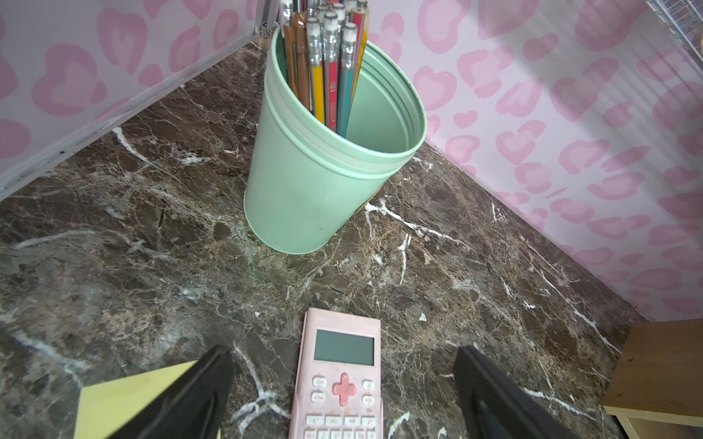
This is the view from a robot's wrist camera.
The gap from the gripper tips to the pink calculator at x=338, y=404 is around 5.5in.
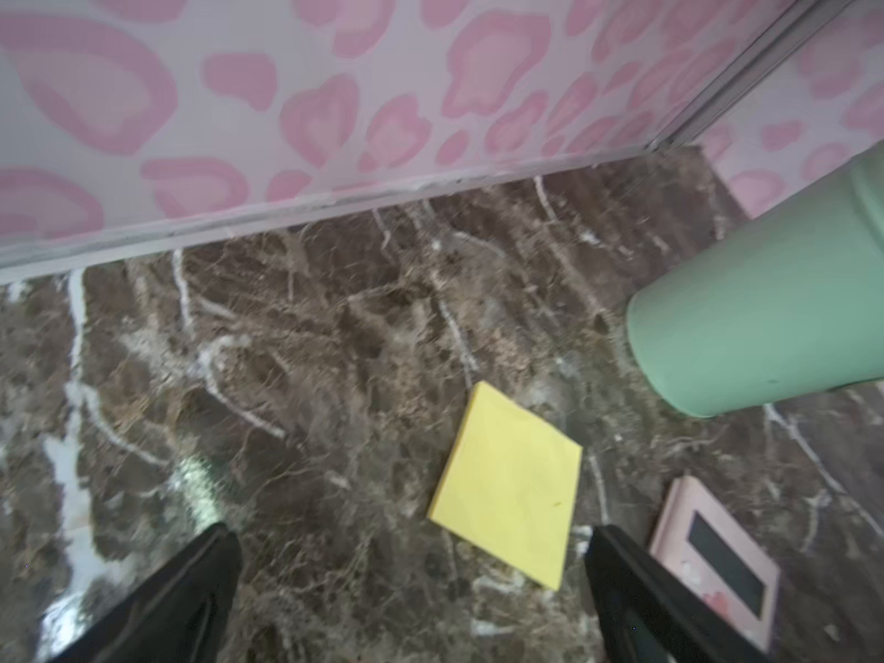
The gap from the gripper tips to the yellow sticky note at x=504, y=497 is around 4.6in.
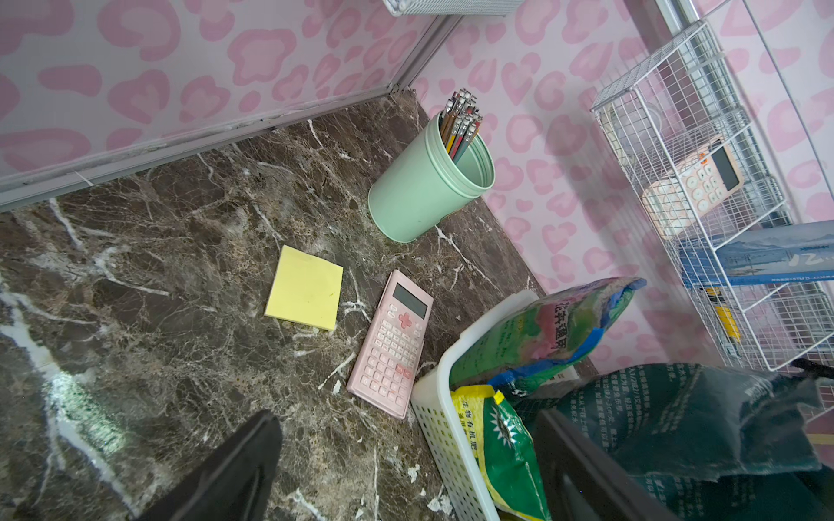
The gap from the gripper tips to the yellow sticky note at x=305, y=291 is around 10.2in.
